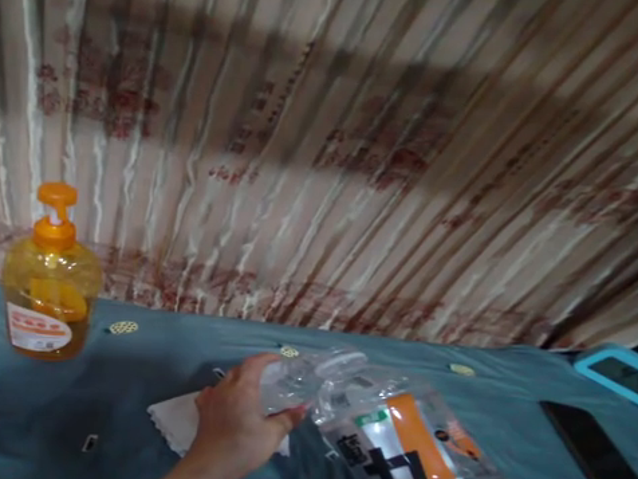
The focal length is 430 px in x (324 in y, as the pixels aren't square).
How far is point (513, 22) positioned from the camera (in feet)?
3.070

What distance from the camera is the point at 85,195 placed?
0.911 metres

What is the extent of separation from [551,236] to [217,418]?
1.247 m

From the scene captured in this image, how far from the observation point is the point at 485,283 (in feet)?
4.528

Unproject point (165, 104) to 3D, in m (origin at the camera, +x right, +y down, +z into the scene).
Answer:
(-0.291, -0.336, 0.842)

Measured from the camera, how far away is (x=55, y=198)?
0.967 ft

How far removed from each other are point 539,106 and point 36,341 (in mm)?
1070

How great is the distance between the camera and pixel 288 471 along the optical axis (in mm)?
419

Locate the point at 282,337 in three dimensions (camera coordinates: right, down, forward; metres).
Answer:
(-0.050, 0.191, 0.634)

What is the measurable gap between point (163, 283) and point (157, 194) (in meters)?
0.293

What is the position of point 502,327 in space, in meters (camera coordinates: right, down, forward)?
(0.509, 0.350, 1.429)

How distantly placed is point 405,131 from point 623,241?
2.365 feet

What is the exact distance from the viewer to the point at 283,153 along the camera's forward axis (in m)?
0.984

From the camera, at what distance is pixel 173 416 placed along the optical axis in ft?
1.337

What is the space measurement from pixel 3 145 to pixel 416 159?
33.20 inches

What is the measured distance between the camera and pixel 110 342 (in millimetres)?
485

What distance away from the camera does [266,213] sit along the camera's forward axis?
3.588ft
